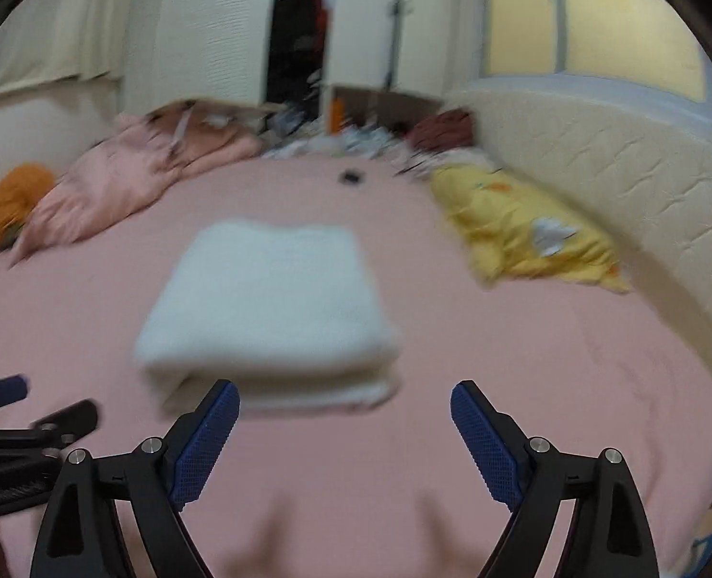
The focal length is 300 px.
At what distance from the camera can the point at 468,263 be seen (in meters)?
0.511

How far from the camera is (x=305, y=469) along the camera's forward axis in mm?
196

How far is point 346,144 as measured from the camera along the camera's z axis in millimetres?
1455

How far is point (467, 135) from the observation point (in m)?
1.089

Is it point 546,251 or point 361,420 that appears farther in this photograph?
point 546,251

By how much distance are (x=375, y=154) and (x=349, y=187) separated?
2.262 feet

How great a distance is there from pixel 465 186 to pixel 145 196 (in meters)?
0.841

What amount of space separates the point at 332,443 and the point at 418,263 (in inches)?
13.69

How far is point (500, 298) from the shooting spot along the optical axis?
1.391 feet

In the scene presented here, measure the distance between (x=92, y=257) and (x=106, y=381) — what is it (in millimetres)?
413

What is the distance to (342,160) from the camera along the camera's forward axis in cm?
130.6

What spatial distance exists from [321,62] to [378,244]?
141.8 cm

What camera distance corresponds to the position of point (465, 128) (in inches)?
42.79

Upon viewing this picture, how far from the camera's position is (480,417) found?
0.289 ft

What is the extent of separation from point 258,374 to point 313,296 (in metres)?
0.093

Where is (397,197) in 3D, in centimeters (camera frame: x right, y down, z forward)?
(12.4, -27.0, 83.4)

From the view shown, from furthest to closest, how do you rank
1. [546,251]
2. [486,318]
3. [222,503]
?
1. [546,251]
2. [486,318]
3. [222,503]

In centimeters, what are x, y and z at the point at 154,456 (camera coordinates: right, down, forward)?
(-5.8, 4.8, 6.0)

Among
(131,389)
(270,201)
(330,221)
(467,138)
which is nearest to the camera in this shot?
(131,389)

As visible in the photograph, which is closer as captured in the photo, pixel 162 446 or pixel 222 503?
pixel 162 446

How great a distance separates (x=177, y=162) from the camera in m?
0.845

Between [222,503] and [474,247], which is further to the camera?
[474,247]

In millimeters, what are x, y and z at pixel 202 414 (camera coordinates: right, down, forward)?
(-52, 42, 83)
